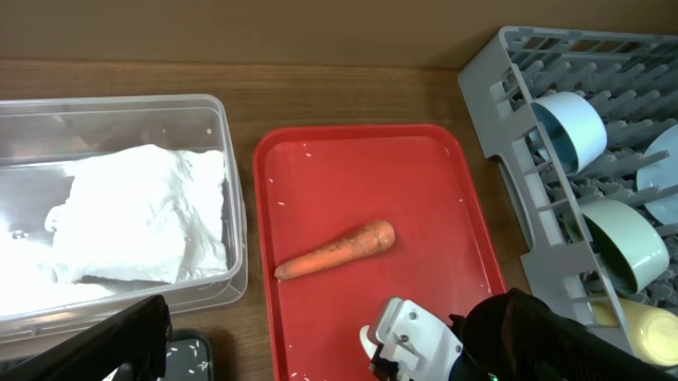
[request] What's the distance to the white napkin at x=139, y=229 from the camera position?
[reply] Roughly 33 cm.
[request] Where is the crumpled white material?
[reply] It is inside the clear plastic container on the left.
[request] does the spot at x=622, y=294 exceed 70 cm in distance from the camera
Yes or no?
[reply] No.
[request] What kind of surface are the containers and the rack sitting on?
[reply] They are sitting on a brown wooden surface.
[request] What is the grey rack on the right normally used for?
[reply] Holding and drying dishes
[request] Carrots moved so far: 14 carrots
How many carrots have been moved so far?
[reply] 14 carrots
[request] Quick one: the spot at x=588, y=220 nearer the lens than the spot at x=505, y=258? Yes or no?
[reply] Yes.
